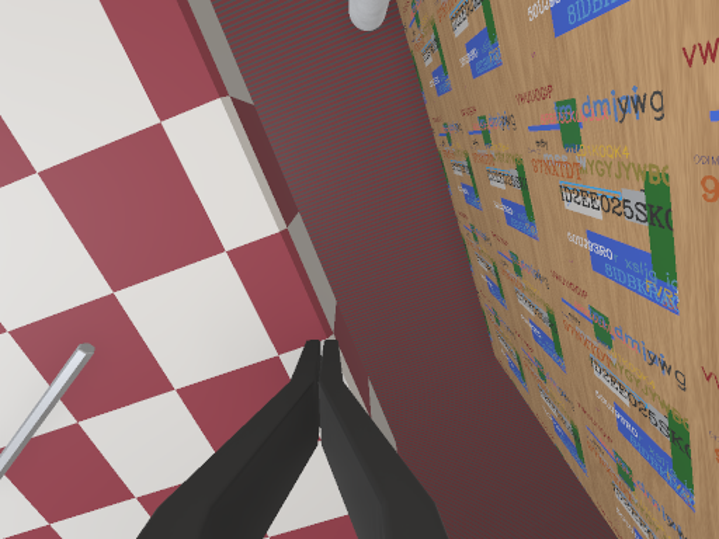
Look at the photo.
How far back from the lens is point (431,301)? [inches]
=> It's about 45.2 in away.
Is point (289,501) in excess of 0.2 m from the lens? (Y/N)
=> N.
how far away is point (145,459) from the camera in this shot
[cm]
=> It's 13.2 cm away.
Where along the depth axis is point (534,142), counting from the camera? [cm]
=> 46.0 cm from the camera.
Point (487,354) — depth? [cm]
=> That's 121.6 cm.
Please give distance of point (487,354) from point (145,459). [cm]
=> About 121.1 cm, straight-line.
